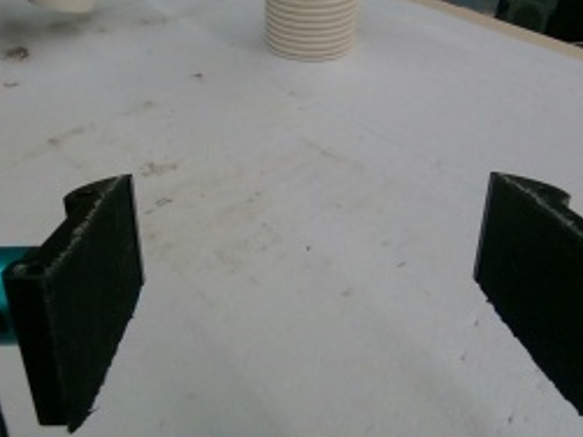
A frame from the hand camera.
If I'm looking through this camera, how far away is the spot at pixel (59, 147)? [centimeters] 30.4
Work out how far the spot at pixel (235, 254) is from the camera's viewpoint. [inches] 9.5
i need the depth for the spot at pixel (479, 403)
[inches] 7.4
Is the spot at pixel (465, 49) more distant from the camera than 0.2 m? yes
